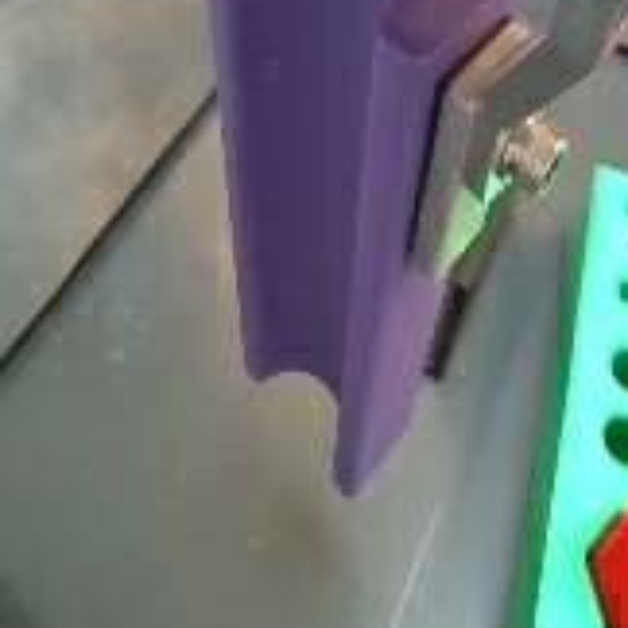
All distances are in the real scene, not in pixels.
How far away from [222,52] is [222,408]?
231 millimetres

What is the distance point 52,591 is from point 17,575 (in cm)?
2.0

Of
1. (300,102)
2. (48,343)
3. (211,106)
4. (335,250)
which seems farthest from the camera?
(211,106)

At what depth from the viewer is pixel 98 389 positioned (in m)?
0.362

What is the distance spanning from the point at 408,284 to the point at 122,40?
32.2 centimetres

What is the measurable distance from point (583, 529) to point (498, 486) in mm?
63

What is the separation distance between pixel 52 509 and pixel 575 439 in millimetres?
273

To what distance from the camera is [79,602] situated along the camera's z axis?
31.3cm

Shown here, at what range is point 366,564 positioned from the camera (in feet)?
1.066

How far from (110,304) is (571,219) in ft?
1.028

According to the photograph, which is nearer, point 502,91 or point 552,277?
point 502,91

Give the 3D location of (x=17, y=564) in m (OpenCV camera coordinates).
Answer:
(-0.156, 0.098, 0.320)

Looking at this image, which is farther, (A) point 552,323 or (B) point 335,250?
(A) point 552,323

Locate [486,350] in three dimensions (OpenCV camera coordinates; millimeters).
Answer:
(106, 16, 377)

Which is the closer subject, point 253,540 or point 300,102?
point 300,102

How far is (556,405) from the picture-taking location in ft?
1.089

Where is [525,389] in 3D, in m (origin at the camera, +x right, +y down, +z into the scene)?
(0.126, 0.033, 0.367)

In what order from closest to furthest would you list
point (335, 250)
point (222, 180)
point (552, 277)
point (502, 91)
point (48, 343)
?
point (502, 91) < point (335, 250) < point (48, 343) < point (552, 277) < point (222, 180)

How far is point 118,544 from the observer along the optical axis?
0.325 m

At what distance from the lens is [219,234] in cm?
41.0

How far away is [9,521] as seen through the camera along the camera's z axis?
32.9 centimetres

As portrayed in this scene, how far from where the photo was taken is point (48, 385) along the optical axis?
36.2 cm

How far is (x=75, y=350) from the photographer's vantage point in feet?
1.220
